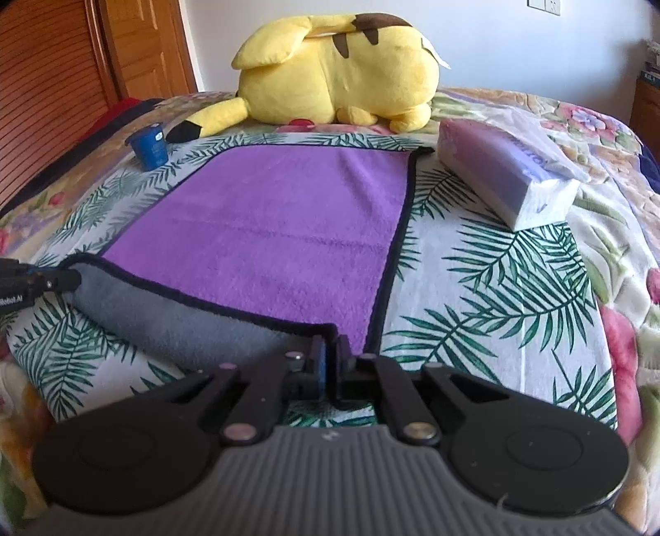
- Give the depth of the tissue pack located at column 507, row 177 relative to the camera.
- Roughly 0.217 meters.
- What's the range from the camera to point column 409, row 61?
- Estimated at 0.375 meters.
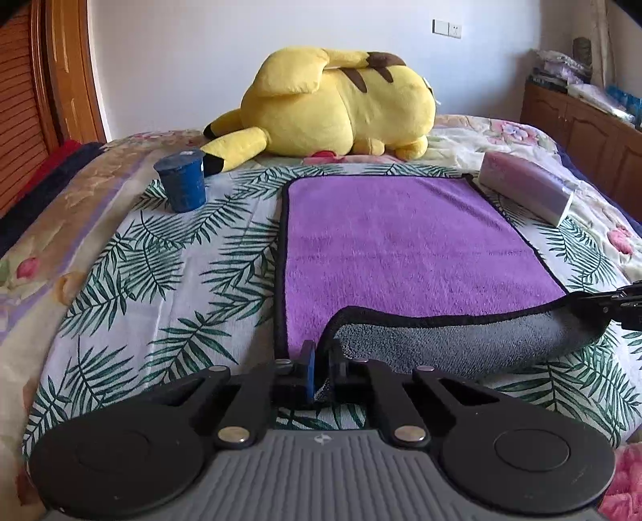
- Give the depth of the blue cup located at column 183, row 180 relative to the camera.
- Roughly 0.298 meters.
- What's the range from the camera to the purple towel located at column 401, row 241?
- Estimated at 0.273 meters.
